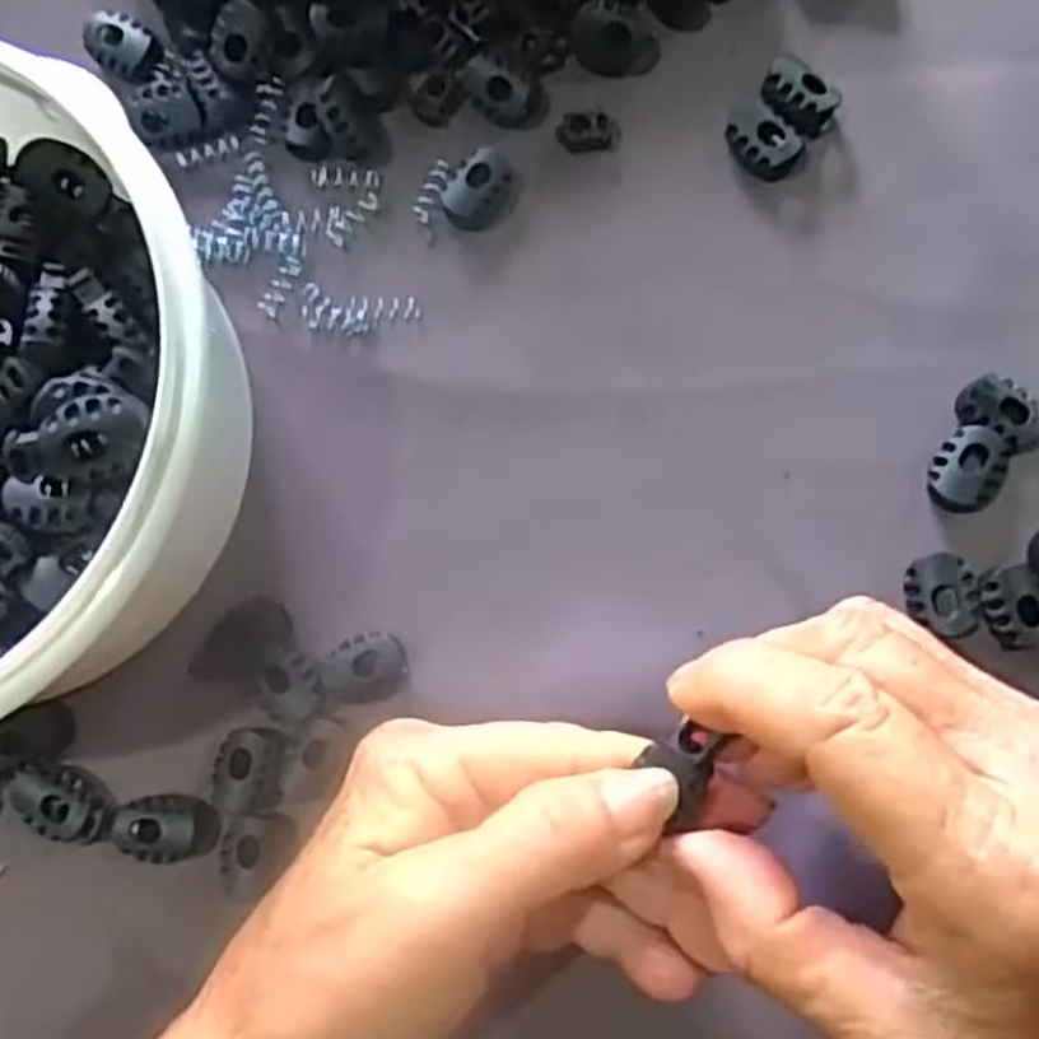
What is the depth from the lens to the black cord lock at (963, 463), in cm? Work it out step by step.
Opposite edges: (968, 424), (968, 513)
Actual size across the view ≈ 2.3 cm
Apparent size = 513 - 424 = 89 px
Focal length ≈ 1000 px
Depth = focal length * actual size / apparent size = 1000 * 2.3 / 89 = 25.8 cm
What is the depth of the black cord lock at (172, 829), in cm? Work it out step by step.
Opposite edges: (110, 829), (220, 829)
Actual size across the view ≈ 2.9 cm
Apparent size = 220 - 110 = 110 px
Depth = focal length * actual size / apparent size = 1000 * 2.9 / 110 = 26.4 cm
